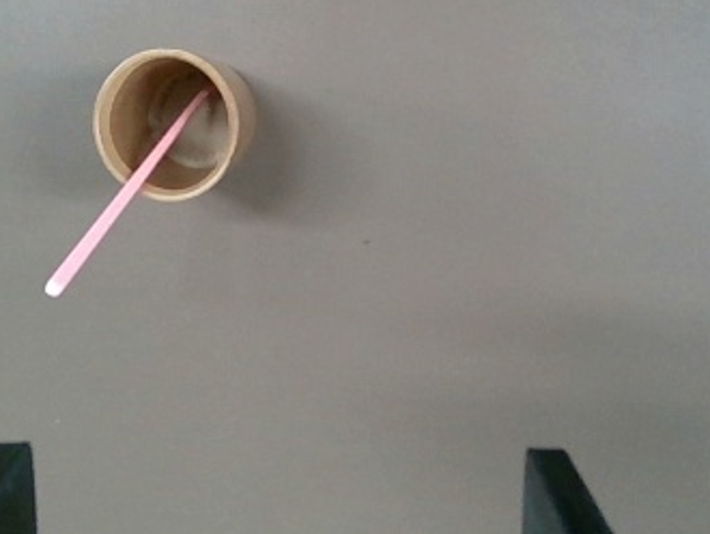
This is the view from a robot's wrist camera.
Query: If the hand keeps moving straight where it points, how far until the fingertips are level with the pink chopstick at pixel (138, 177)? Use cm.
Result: 29.6 cm
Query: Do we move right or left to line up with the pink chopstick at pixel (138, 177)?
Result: Left
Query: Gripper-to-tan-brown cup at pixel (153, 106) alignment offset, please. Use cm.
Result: 11.2 cm left / 5.2 cm up
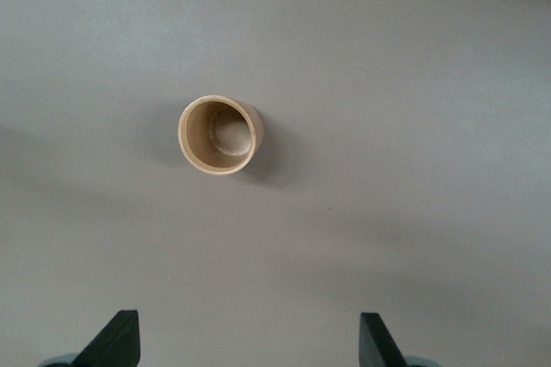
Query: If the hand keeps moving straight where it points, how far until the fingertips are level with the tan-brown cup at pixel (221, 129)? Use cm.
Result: 34.8 cm
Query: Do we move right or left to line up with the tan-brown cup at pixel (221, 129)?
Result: Left
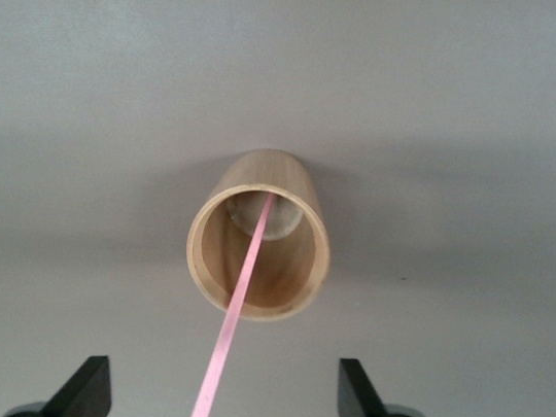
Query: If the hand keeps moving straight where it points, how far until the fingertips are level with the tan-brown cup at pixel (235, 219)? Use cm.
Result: 17.8 cm
